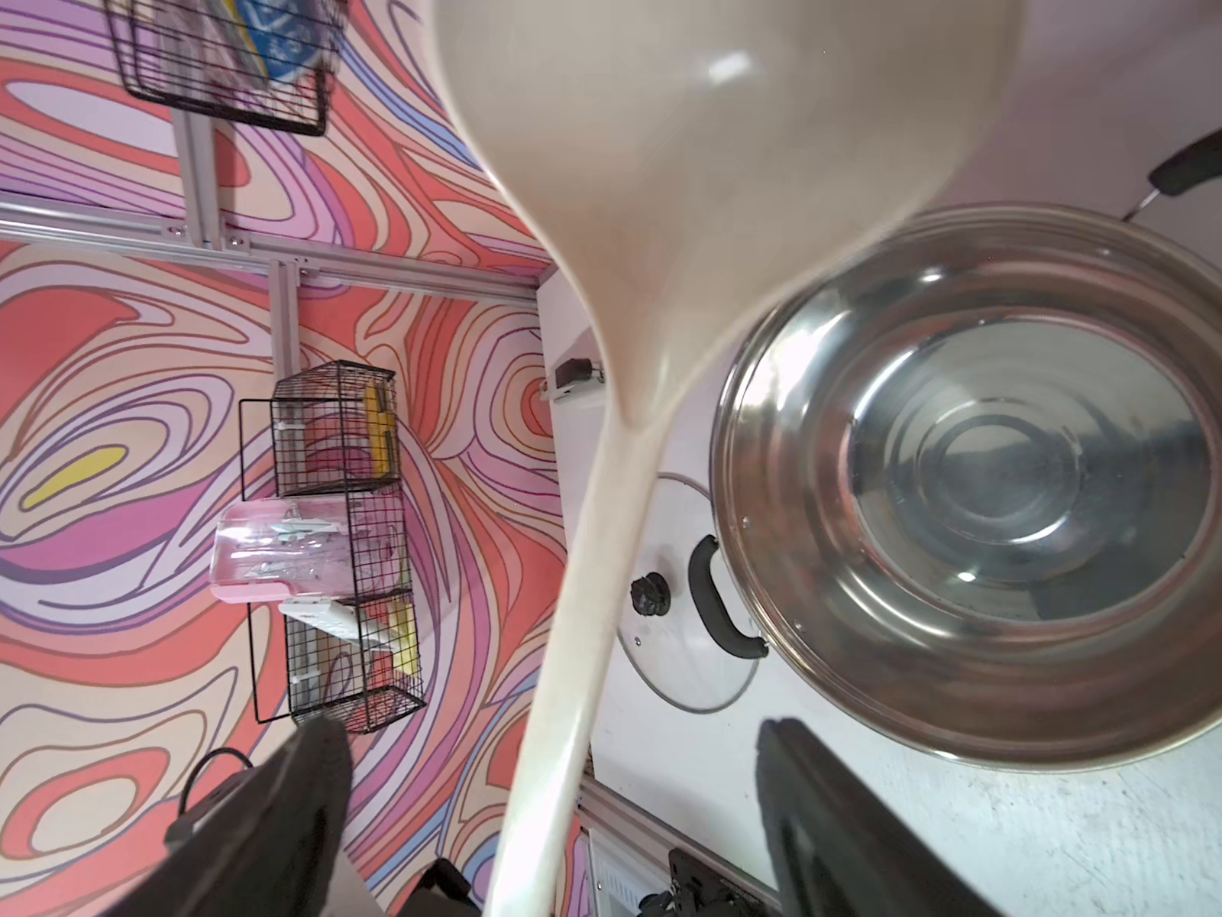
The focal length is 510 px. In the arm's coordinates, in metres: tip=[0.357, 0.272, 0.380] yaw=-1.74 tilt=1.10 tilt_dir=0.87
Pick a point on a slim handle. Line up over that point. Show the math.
Slim handle: at (736, 644)
Where the gripper would land: (1140, 561)
Error right in the picture ≈ -0.172 m
Error up in the picture ≈ -0.073 m
Picture right, in the arm's axes = (cos(yaw), sin(yaw)) = (cos(-1.74), sin(-1.74)) = (-0.168, -0.986)
Picture up, in the arm's axes = (-sin(yaw), cos(yaw)) = (0.986, -0.168)
Move = error right × picture right + error up × picture up = -0.172 × (-0.168, -0.986) + (-0.073) × (0.986, -0.168) = (-0.043, 0.182) m
Target = tip + move = (0.357, 0.272) + (-0.043, 0.182) = (0.314, 0.454) m
Distance to move = √((-0.043)² + 0.182²) = 0.187 m
Lined up already (within 0.02 m)? 0.187 ≥ 0.02, so no
